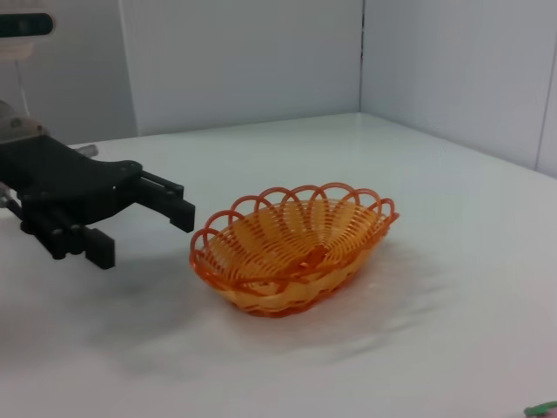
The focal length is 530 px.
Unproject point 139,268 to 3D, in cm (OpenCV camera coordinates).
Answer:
(-11.4, 4.6, 41.7)

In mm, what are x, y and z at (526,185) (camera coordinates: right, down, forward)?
(258, -26, 565)

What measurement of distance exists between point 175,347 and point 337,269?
113 millimetres

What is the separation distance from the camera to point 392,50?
2.816 ft

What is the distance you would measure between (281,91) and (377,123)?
174mm

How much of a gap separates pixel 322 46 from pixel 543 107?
0.419m

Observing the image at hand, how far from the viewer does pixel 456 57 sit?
2.363ft

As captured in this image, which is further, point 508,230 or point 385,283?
point 508,230

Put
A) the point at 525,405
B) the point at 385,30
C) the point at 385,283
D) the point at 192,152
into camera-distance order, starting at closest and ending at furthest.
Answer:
the point at 525,405
the point at 385,283
the point at 192,152
the point at 385,30

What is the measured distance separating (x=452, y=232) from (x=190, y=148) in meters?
0.420

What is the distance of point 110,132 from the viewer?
107.0 cm

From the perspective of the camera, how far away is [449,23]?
72.3 cm

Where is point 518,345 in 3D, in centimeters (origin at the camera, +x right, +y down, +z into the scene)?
(13.7, 7.9, 31.3)

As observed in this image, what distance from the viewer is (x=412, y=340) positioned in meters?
0.321

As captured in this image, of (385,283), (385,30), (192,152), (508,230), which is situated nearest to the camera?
(385,283)

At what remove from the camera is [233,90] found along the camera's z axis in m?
0.878

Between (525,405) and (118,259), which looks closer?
(525,405)

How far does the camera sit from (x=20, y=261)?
435 millimetres

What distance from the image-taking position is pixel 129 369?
0.305 meters

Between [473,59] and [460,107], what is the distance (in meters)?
0.066

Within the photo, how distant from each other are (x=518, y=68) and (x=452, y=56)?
120mm

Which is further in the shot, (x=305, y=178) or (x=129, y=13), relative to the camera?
(x=129, y=13)

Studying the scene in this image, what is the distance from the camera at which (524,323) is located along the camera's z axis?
333mm
